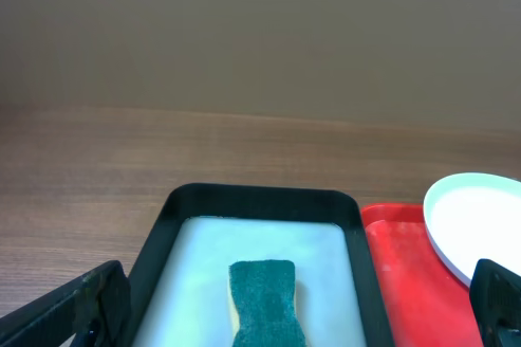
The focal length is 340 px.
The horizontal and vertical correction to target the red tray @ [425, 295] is 10.9 centimeters right and 16.7 centimeters down.
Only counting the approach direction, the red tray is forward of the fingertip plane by 14.4 centimeters.
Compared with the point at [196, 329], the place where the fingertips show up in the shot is higher.
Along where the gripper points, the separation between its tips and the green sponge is 12.5 centimeters.
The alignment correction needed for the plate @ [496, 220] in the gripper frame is 21.9 centimeters right and 15.9 centimeters down.
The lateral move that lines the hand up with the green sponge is 2.9 centimeters left.
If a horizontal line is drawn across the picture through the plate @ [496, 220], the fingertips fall below it.
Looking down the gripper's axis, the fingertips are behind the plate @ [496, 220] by 24.2 centimeters.
